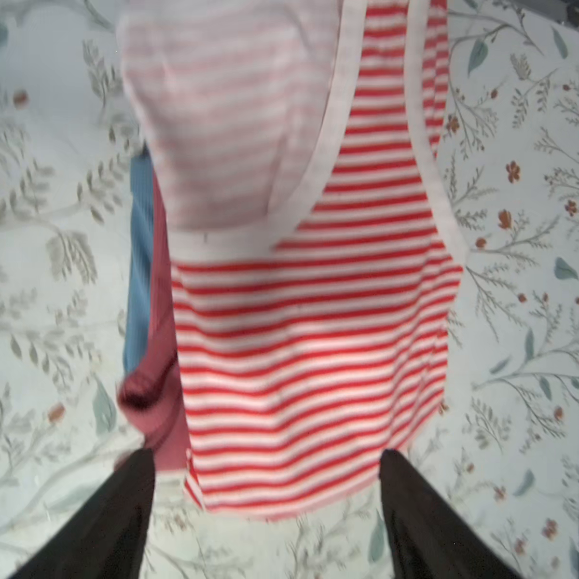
Compute the x-y correction (gripper frame, no approach) needed to point the gripper at the blue garment near [144, 218].
(A) 71 mm to the left, then 38 mm up
(B) 71 mm to the right, then 38 mm down
(C) 71 mm to the left, then 38 mm down
(D) 71 mm to the right, then 38 mm up
(A) 71 mm to the left, then 38 mm up
How far does the camera sit from the maroon garment near [150, 401]?
(A) 153 mm
(B) 329 mm
(A) 153 mm
Horizontal alignment with the maroon garment near [150, 401] requires moving which way, left or right?
(A) left
(B) right
(A) left
If the hand keeps moving straight where it points, how far until the fingertips are level with the blue garment near [144, 218]?
(A) 244 mm
(B) 24 mm
(C) 112 mm
(D) 52 mm
(C) 112 mm
